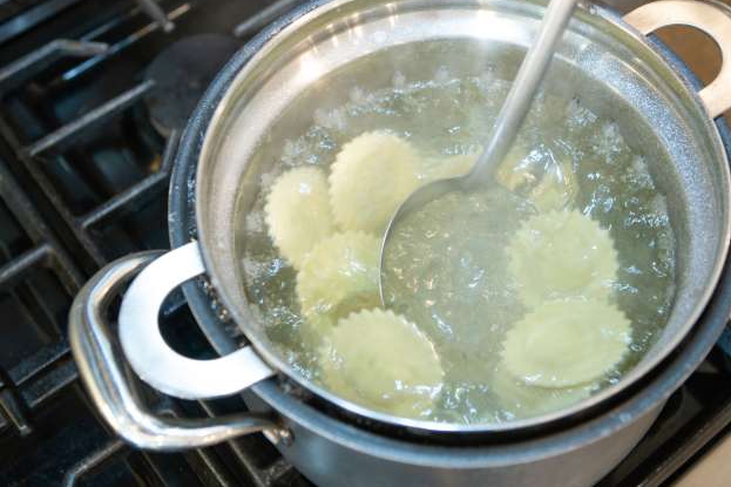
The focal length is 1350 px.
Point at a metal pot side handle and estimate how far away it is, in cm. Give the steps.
Position in the image: (121, 381)
Opposite edges: (74, 302), (203, 445)
Apparent size = √((203 − 74)² + (445 − 302)²) = 193 px
Physical size ≈ 8.5 cm
Depth = focal length × physical size / apparent size = 1350 × 8.5 / 193 = 59.5 cm
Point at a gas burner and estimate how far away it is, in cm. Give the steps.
Position in the image: (184, 78)
Opposite edges: (153, 124), (217, 34)
Apparent size = √((217 − 153)² + (124 − 34)²) = 110 px
Physical size ≈ 7.0 cm
Depth = focal length × physical size / apparent size = 1350 × 7.0 / 110 = 85.9 cm
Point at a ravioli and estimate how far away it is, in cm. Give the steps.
Position in the image: (566, 343)
Opposite edges: (501, 360), (630, 326)
Apparent size = √((630 − 501)² + (360 − 326)²) = 133 px
Physical size ≈ 6.8 cm
Depth = focal length × physical size / apparent size = 1350 × 6.8 / 133 = 69.0 cm
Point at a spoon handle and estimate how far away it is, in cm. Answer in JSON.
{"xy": [542, 46], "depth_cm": 69.0}
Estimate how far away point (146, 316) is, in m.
0.60
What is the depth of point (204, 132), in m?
0.66
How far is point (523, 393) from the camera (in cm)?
68.6
